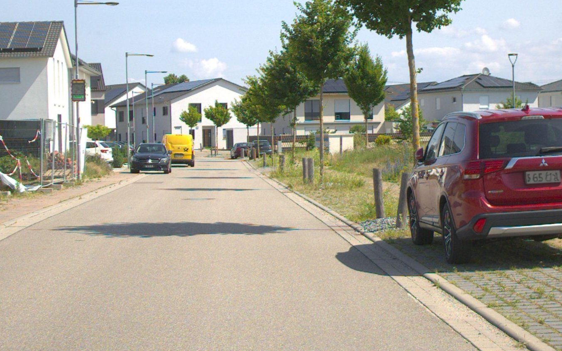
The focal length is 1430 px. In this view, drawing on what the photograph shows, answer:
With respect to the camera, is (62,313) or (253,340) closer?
(253,340)

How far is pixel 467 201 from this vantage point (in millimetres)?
15111

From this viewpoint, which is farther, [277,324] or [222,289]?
[222,289]

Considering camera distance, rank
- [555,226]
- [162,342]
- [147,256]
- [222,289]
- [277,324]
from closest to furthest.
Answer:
1. [162,342]
2. [277,324]
3. [222,289]
4. [555,226]
5. [147,256]

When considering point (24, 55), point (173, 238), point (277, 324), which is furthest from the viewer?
point (24, 55)

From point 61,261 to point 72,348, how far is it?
6.69 meters

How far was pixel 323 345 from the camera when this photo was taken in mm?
10229

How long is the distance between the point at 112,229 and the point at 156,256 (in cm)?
472

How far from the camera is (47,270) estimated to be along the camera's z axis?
15.7 meters

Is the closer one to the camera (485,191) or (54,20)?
(485,191)

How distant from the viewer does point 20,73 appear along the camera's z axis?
68.4 meters

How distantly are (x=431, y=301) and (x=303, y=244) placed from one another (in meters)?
6.55

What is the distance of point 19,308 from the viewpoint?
12.3m

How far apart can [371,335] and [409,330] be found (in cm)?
37

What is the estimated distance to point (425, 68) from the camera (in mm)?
21823

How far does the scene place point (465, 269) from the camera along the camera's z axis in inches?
600

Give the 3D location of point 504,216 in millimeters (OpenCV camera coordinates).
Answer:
(2307, 423, 14799)

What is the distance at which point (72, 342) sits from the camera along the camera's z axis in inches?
407

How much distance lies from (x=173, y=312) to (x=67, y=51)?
6043 centimetres

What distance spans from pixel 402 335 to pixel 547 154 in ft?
15.4

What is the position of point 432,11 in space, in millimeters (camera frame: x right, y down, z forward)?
(2279, -2447, 21509)

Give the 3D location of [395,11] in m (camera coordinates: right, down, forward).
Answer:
(1.74, -2.48, 21.84)

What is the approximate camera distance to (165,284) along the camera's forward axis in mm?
14289
